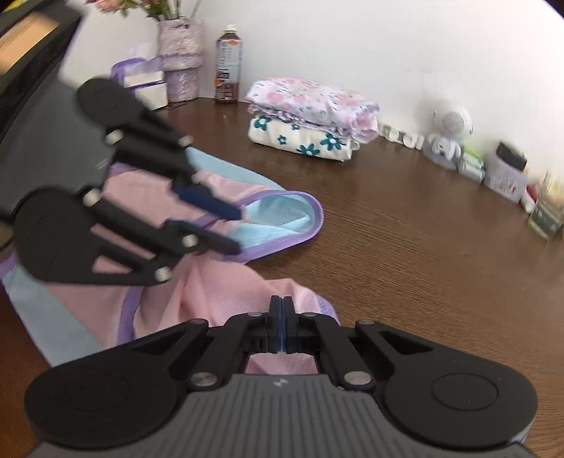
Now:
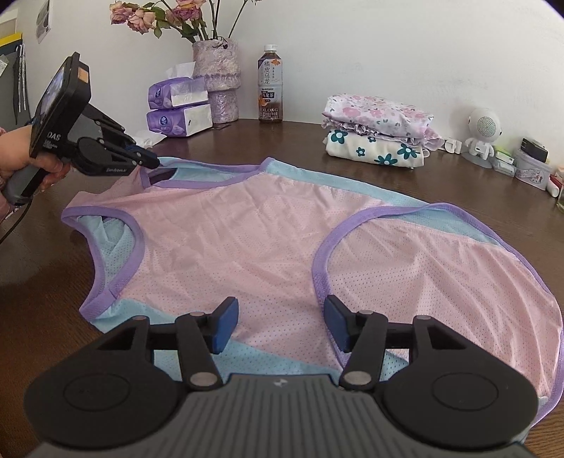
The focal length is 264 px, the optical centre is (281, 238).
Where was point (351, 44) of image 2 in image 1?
[313, 26]
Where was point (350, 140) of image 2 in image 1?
[272, 127]
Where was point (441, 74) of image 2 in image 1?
[409, 62]
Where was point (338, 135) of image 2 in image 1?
[262, 121]
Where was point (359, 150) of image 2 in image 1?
[280, 138]
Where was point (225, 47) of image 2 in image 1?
[186, 26]
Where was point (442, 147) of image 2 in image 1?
[401, 140]
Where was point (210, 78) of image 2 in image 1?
[169, 58]
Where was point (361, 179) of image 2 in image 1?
[267, 170]
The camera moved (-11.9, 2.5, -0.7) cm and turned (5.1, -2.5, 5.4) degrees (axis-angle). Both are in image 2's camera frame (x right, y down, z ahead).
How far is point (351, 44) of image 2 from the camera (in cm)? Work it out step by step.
Same point in image 1: (313, 26)
Lens distortion: too large to triangulate
Depth ≈ 49.1 cm
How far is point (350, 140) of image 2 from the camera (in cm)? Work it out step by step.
Same point in image 1: (272, 127)
Lens distortion: too large to triangulate
Depth ≈ 38.5 cm
